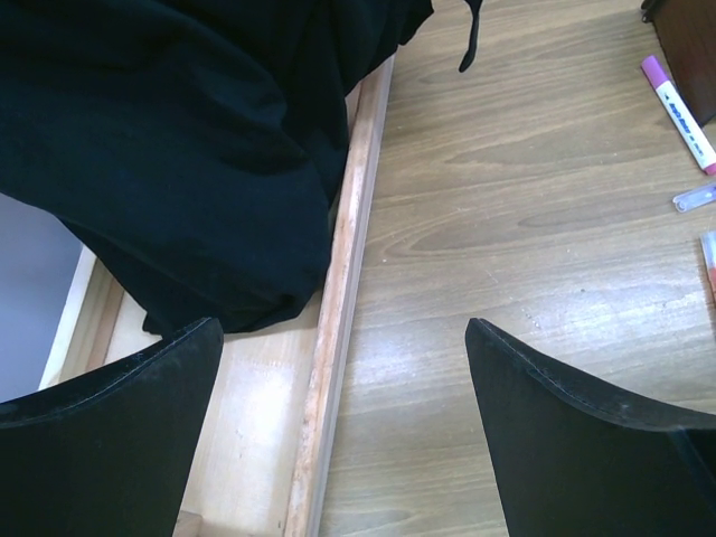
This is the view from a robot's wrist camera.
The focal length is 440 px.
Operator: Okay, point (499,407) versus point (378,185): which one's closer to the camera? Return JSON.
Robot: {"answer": "point (499,407)"}
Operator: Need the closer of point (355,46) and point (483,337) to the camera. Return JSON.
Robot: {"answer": "point (483,337)"}
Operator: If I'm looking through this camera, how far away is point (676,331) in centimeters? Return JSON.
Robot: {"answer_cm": 34.4}
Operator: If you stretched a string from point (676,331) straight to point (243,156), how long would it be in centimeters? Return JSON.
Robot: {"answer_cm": 35.7}
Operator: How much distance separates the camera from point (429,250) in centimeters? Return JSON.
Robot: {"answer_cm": 38.9}
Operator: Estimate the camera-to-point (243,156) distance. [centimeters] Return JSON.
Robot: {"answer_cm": 30.2}
